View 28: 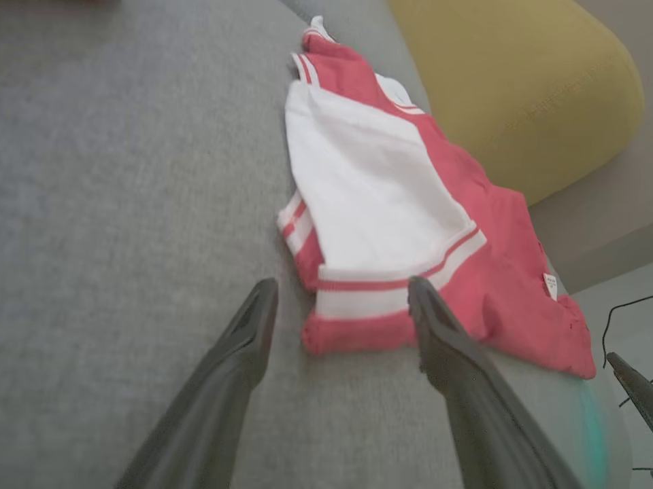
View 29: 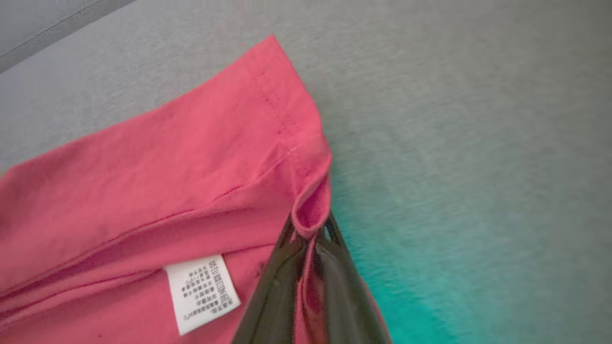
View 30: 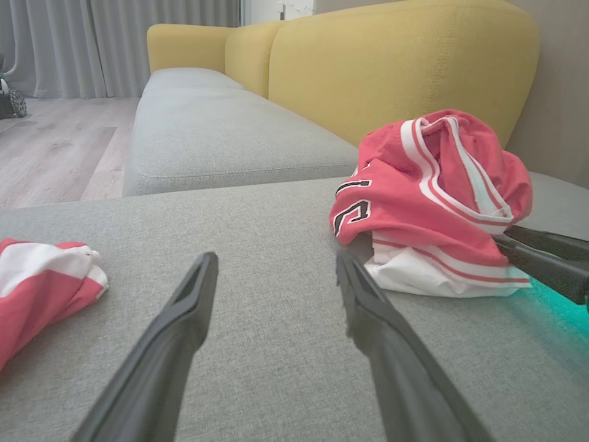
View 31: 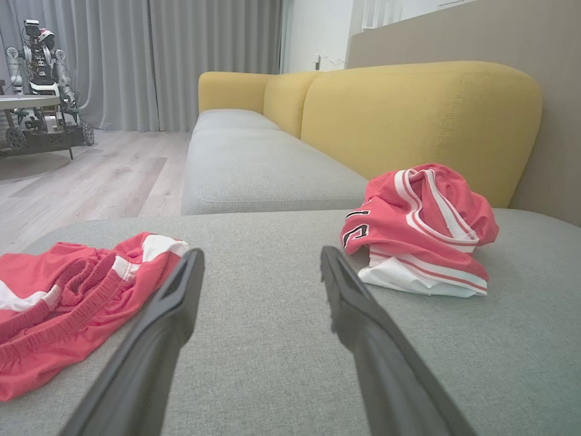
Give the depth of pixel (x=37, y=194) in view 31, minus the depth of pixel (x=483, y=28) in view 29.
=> 1349 mm
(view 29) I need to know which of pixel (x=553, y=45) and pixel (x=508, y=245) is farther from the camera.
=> pixel (x=553, y=45)
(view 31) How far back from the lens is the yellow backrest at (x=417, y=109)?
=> 804 mm
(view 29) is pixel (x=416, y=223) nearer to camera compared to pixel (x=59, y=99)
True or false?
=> true
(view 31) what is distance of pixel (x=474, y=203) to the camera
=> 397 mm
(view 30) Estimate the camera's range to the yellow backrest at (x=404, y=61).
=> 671 mm
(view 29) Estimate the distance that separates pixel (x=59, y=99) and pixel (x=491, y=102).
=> 295 mm
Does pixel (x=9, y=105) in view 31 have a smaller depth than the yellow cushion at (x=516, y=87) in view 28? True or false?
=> false
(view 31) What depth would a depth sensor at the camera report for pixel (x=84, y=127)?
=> 2549 mm
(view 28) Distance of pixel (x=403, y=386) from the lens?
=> 151 mm
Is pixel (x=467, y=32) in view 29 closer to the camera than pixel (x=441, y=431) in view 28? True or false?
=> true
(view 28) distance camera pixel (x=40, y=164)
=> 93 mm
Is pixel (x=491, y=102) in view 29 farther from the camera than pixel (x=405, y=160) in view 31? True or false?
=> false
